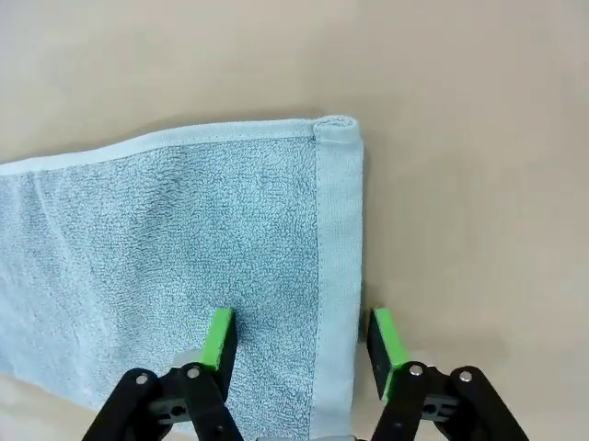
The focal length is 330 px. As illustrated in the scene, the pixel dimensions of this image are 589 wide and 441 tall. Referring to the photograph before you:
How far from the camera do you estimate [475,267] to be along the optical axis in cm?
13.6

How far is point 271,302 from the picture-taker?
148mm

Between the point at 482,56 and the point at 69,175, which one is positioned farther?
the point at 69,175

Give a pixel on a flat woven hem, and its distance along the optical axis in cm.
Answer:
[337, 239], 13.9 cm

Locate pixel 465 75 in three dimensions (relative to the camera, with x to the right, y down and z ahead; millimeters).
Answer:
(69, -62, 115)

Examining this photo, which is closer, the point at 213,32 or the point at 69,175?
the point at 213,32

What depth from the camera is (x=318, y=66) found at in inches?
4.80

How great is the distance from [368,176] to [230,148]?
0.058 metres

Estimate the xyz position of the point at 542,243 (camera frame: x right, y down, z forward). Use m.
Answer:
(0.117, 0.008, 0.128)

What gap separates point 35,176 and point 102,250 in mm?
67

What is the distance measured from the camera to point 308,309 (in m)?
0.147

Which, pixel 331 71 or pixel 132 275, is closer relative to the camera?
pixel 331 71

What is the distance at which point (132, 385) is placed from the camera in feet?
0.283

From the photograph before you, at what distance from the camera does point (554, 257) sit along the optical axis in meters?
0.129

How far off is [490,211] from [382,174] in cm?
5.2

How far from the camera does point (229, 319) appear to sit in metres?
0.134

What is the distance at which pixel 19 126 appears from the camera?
0.476ft

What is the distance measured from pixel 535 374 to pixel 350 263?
0.139 metres
